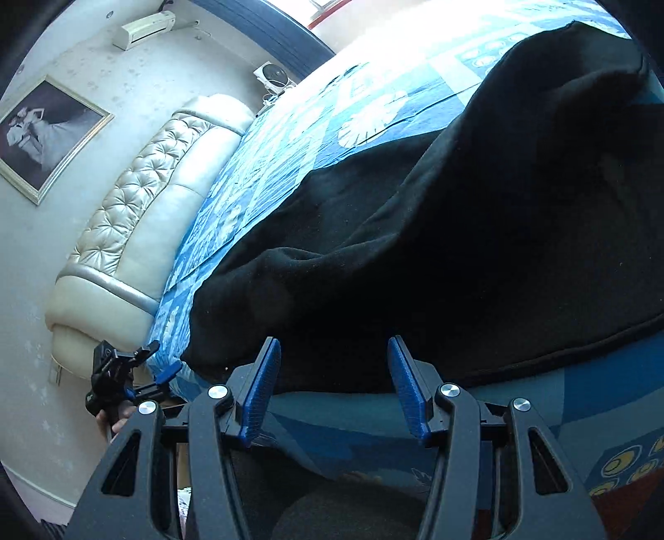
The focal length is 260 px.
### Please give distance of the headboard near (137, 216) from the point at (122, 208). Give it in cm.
Approximately 10.6cm.

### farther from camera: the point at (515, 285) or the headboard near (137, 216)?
The headboard near (137, 216).

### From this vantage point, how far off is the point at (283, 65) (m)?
Approximately 2.028m.

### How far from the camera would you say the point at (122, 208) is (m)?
Approximately 0.869m.

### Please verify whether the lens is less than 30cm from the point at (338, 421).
Yep.

